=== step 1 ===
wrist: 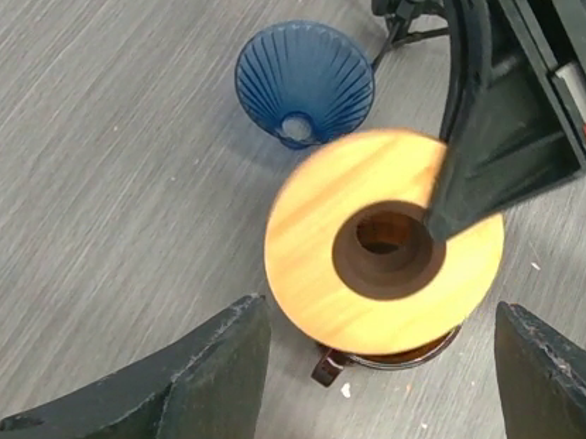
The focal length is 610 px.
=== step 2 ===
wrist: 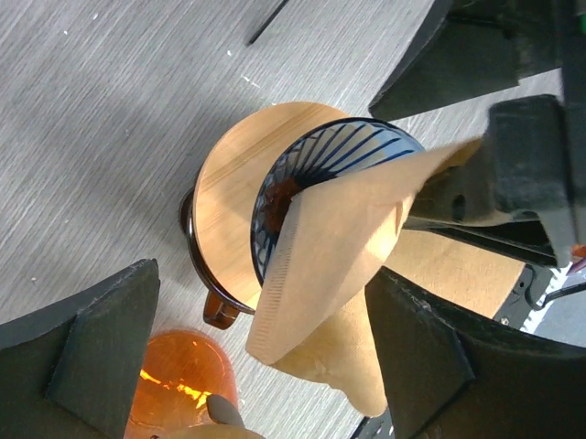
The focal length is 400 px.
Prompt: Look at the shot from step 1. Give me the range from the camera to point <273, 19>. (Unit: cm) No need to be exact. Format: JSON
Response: {"value_cm": 53}

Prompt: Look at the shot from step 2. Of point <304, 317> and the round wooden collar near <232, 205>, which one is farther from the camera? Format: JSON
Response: {"value": "round wooden collar near <232, 205>"}

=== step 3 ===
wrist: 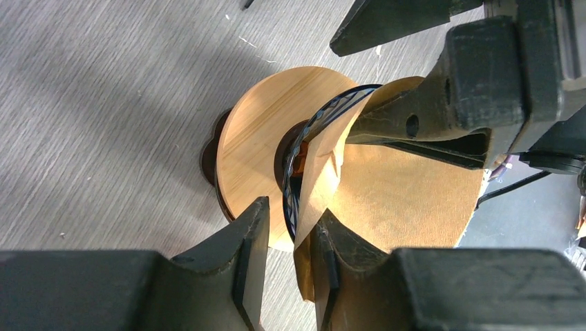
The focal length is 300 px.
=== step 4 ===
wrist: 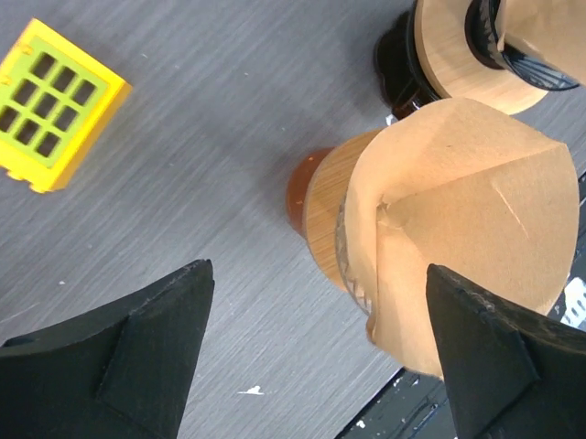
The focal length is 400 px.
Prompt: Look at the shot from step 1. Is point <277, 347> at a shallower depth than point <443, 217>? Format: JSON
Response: {"value": false}

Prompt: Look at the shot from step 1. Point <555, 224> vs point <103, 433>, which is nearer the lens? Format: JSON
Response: {"value": "point <103, 433>"}

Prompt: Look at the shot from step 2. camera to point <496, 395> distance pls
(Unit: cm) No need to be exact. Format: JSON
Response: {"value_cm": 7}

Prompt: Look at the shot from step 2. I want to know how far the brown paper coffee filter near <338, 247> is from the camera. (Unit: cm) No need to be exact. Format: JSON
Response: {"value_cm": 13}

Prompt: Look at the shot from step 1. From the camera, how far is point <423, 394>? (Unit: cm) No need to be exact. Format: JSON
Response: {"value_cm": 44}

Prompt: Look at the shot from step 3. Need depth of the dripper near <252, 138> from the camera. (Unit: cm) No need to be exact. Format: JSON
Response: {"value_cm": 17}

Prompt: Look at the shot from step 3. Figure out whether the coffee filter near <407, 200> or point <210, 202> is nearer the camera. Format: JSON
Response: {"value": "coffee filter near <407, 200>"}

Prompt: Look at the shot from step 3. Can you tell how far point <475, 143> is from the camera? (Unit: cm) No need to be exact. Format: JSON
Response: {"value_cm": 12}

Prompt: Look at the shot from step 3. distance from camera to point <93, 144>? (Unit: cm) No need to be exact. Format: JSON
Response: {"value_cm": 22}

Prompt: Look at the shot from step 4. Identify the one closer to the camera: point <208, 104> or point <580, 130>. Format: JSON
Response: {"value": "point <208, 104>"}

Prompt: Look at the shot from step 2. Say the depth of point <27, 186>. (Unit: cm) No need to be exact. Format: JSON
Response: {"value_cm": 25}

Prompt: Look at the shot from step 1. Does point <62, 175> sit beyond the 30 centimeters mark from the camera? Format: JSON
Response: {"value": true}

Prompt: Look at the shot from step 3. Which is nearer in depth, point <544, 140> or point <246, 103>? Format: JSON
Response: {"value": "point <246, 103>"}

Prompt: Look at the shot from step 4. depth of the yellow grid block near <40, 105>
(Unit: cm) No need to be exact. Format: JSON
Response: {"value_cm": 28}

